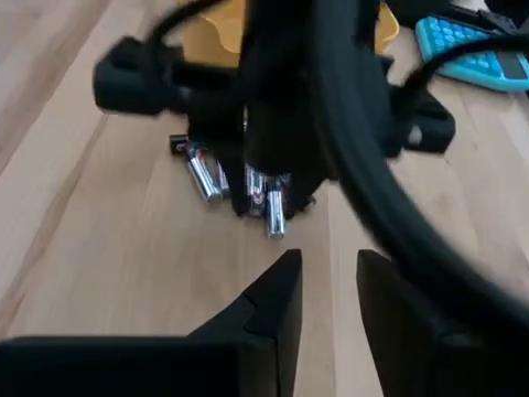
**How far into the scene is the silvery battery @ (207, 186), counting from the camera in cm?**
26.6cm

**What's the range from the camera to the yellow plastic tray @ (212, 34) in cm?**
28.8cm

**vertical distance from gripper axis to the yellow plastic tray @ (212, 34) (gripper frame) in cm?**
8.0cm up

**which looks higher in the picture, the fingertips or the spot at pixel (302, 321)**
the fingertips

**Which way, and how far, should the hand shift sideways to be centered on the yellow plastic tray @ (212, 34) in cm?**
8.0cm to the left

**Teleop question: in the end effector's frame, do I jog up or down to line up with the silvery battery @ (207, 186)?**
down

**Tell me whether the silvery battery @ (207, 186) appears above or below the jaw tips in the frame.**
above

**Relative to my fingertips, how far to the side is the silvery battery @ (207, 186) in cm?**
7.7cm to the left

